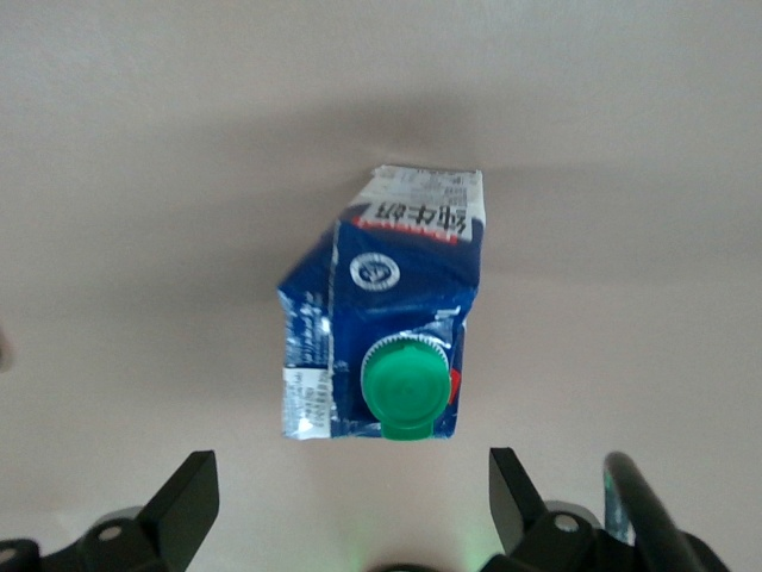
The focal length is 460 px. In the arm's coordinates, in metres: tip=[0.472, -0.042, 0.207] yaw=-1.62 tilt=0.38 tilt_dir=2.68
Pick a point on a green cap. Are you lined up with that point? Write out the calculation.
Green cap: pixel (406, 370)
Where the gripper would land: (360, 429)
Error right in the picture ~ 0.017 m
Error up in the picture ~ 0.032 m
Picture right, in the arm's axes = (cos(yaw), sin(yaw)) = (cos(-1.62), sin(-1.62)) = (-0.049, -0.999)
Picture up, in the arm's axes = (-sin(yaw), cos(yaw)) = (0.999, -0.049)
Move = error right * picture right + error up * picture up = 0.017 * (-0.049, -0.999) + 0.032 * (0.999, -0.049) = (0.031, -0.019) m
Goal = tip + move = (0.472, -0.042) + (0.031, -0.019) = (0.503, -0.061) m
Length of the move = sqrt(0.031**2 + (-0.019)**2) = 0.036 m
Lined up (within 0.02 m)? 0.036 >= 0.02, so no
